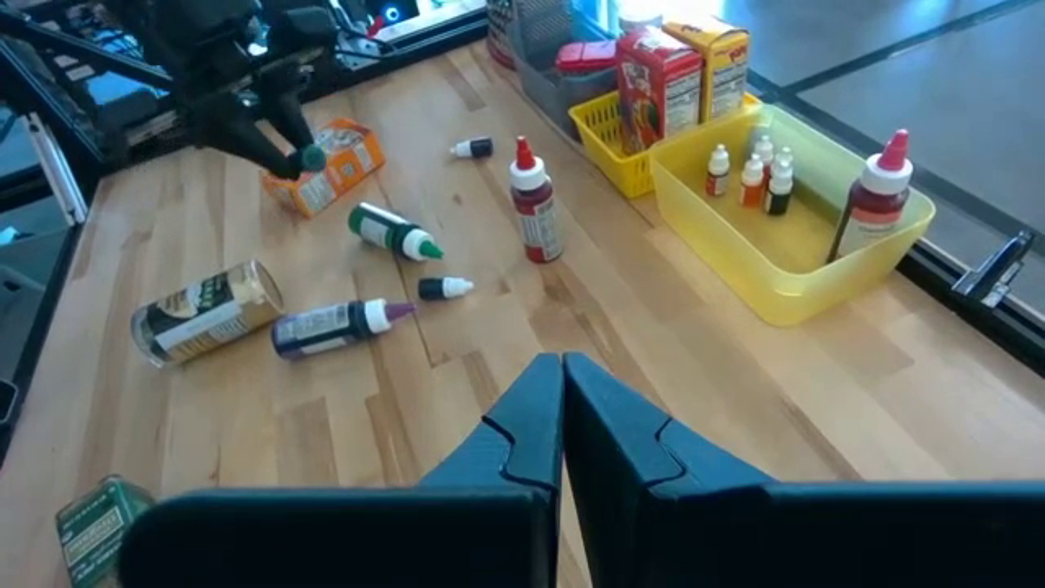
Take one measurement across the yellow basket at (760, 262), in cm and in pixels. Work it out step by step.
True size ≈ 18.9 cm
Opposite edges: (710, 123), (872, 285)
Size in the image = √((872 − 710)² + (285 − 123)²) = 229 px
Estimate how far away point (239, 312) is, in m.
0.455
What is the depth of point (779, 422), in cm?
34.3
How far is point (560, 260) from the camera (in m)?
0.478
